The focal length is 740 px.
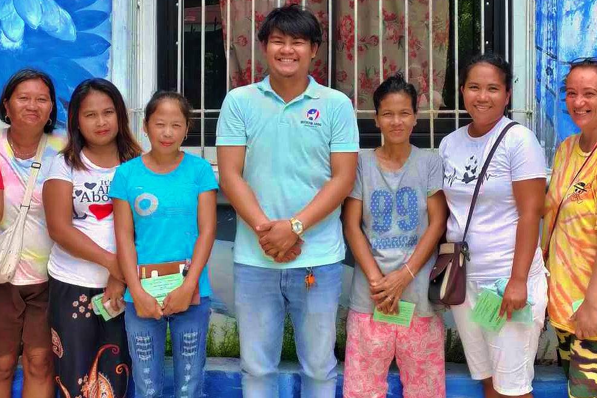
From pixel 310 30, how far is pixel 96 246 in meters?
1.23

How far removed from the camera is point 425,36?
4146 mm

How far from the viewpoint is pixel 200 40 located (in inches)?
167

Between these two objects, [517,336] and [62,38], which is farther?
[62,38]

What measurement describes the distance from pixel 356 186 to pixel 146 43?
1723mm

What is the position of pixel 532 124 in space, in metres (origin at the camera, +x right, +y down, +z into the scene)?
(1.25, -0.39, 3.97)

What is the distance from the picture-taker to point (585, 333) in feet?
9.22

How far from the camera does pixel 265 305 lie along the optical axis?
304cm

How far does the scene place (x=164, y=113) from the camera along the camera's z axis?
2.93 meters

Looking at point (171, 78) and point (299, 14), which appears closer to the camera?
point (299, 14)

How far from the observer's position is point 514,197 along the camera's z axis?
2.87 m

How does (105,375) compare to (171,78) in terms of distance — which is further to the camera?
(171,78)

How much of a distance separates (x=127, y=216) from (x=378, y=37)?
1926 mm

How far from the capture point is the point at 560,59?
3888 millimetres

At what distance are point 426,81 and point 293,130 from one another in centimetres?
143

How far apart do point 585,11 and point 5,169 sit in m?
2.95

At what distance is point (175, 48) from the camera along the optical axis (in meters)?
4.26

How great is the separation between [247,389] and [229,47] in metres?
1.95

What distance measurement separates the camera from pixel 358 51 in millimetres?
4186

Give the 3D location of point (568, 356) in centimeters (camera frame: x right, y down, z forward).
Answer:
(111, 65, 305)

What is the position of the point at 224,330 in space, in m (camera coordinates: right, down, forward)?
(-0.39, 0.70, 3.90)
